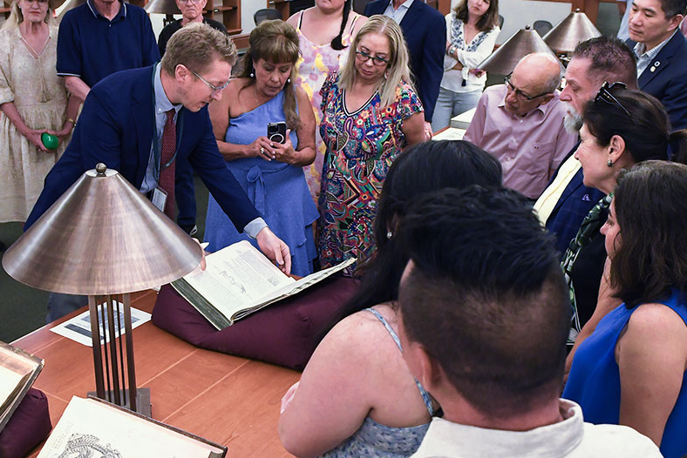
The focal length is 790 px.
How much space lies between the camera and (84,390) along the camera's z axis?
84.4 inches

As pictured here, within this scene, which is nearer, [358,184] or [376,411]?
[376,411]

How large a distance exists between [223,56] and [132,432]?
4.75ft

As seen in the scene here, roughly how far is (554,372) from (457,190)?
0.31m

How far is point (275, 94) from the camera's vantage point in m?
3.79

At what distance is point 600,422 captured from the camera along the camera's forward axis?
1.92 m

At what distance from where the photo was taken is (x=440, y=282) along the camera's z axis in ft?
3.32

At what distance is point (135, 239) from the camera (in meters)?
1.62

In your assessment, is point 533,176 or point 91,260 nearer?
point 91,260

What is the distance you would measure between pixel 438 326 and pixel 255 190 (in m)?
2.81

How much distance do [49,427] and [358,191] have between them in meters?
1.95

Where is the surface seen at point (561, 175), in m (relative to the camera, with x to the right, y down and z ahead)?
(0.81, -0.20, 2.96)

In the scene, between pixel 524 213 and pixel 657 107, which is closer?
pixel 524 213

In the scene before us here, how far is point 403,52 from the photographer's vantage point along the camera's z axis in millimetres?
3500

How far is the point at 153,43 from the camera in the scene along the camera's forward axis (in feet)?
15.8

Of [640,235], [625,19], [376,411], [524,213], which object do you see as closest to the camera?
[524,213]

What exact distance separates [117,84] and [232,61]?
408 mm

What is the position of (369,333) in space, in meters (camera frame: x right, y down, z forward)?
(0.04, 0.18, 1.35)

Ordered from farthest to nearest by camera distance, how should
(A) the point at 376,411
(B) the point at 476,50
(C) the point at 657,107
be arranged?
(B) the point at 476,50, (C) the point at 657,107, (A) the point at 376,411

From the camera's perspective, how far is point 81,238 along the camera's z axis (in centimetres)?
160

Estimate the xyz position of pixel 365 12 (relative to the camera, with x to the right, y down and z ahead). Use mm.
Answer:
(160, -1584, 5767)

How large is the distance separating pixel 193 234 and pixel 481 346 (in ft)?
13.6

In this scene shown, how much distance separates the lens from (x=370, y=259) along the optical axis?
1.64m
